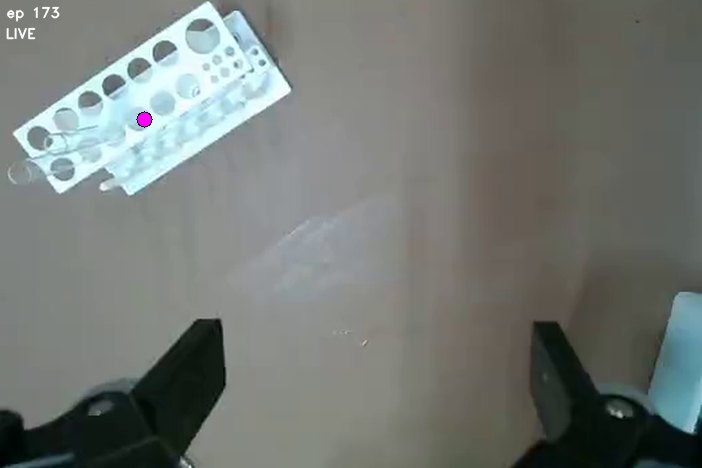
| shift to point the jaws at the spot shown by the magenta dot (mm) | 235 to the left and 47 up |
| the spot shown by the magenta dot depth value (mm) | 469 |
